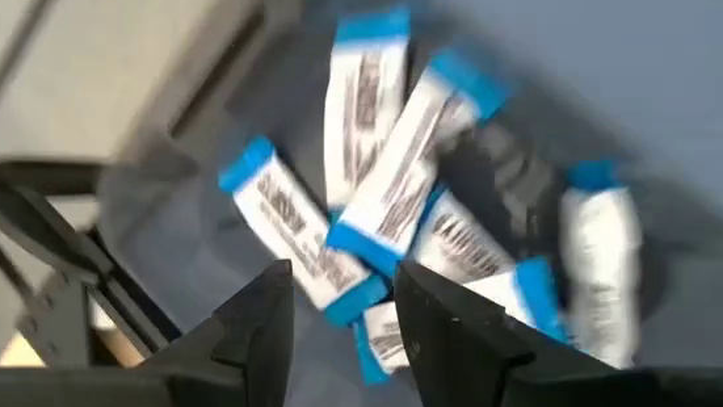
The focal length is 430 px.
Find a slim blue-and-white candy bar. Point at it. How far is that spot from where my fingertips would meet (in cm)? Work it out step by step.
Where the fingertips would meet: at (348, 286), depth: about 11.0 cm
Slim blue-and-white candy bar: at (286, 219), depth: about 19.4 cm
Forward = object depth - fingertip depth = 19.4 - 11.0 = 8.4 cm
Right of the fingertips: about -2.0 cm
Down from the fingertips: about -1.5 cm
Distance = sqrt(forward^2 + right^2 + down^2) = sqrt(8.4^2 + (-2.0)^2 + (-1.5)^2) = 8.8 cm
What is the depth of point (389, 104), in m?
0.168
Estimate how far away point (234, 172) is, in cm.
19.9
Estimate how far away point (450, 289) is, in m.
0.085
